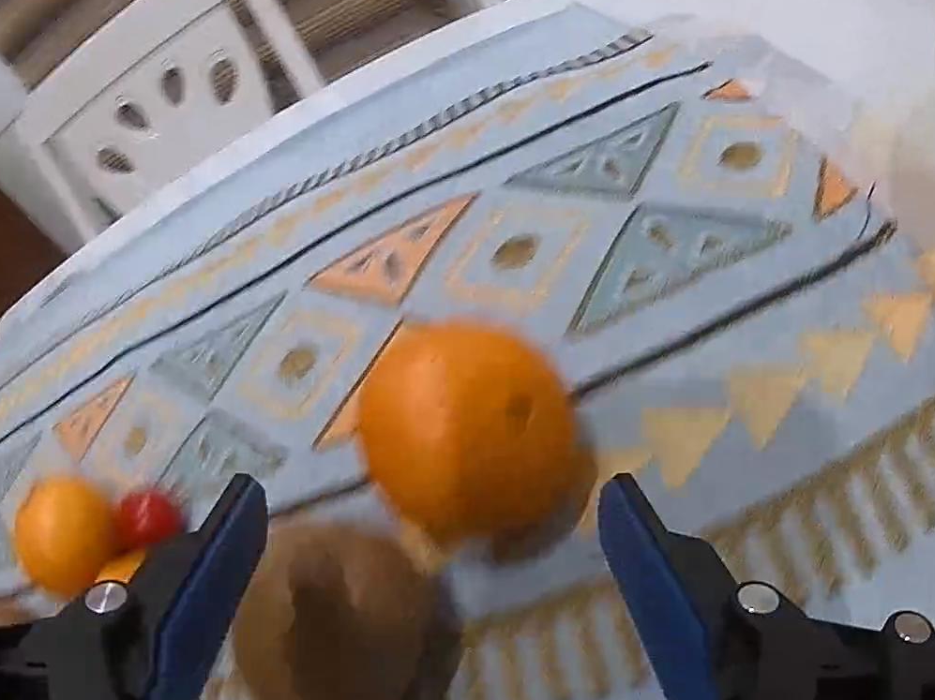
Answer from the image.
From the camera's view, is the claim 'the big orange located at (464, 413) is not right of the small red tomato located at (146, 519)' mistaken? yes
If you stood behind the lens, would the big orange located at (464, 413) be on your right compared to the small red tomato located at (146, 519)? yes
